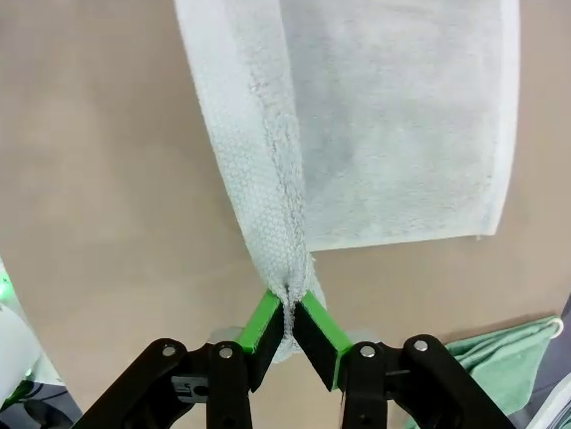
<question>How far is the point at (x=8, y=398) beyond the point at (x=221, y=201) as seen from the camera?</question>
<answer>0.135 meters</answer>
